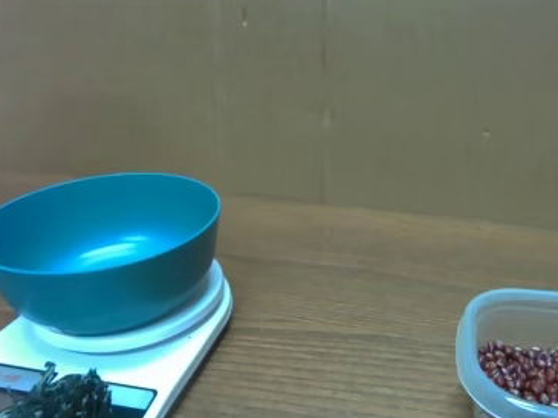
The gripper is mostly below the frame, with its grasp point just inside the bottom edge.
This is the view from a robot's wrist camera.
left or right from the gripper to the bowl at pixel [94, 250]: left
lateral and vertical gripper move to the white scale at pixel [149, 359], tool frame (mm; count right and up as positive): (-142, -158)
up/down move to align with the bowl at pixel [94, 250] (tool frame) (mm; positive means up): -130
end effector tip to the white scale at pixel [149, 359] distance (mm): 290
